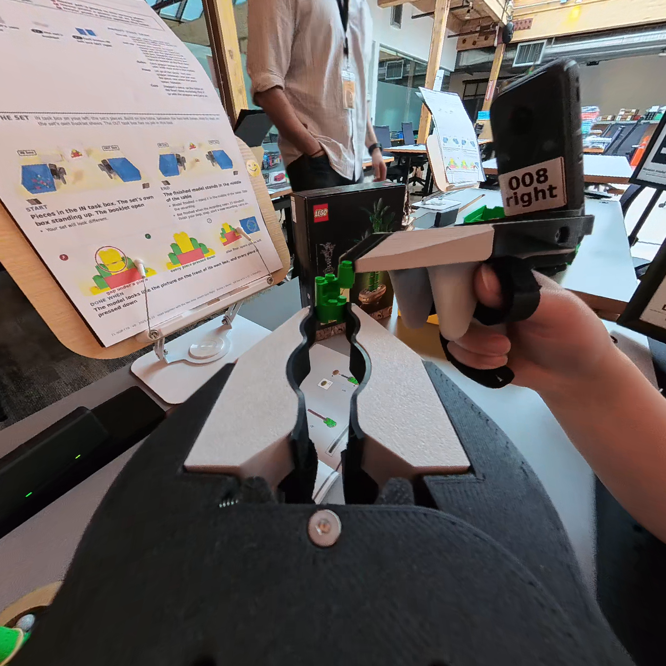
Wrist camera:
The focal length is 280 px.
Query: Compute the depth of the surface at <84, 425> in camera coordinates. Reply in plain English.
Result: From where the picture was taken, the surface at <84, 425> is about 353 millimeters away.
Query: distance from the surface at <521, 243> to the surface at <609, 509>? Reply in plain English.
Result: As the crow flies, the surface at <521, 243> to the surface at <609, 509> is 347 millimeters.
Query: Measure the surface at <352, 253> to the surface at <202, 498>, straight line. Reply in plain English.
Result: The real-world distance between the surface at <352, 253> and the surface at <202, 498> is approximately 109 millimeters.
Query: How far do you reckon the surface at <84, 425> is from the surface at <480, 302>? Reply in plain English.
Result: A straight line from the surface at <84, 425> to the surface at <480, 302> would be 462 millimeters long.
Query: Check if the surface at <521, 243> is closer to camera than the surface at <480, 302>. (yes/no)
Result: Yes.
